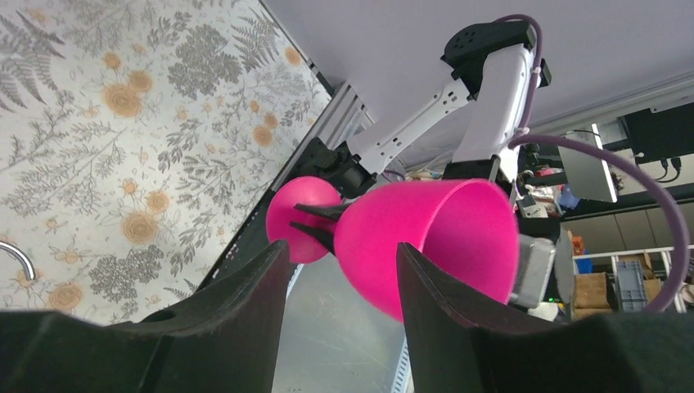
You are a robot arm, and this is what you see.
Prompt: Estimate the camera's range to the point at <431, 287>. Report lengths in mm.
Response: 92 mm

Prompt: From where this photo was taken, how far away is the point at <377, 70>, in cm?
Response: 80.8 cm

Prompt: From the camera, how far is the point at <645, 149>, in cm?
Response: 79.6 cm

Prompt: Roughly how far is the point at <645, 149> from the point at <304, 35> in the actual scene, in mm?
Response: 821 mm

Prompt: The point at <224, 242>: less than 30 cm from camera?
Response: no

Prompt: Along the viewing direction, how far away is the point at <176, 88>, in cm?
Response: 52.4 cm

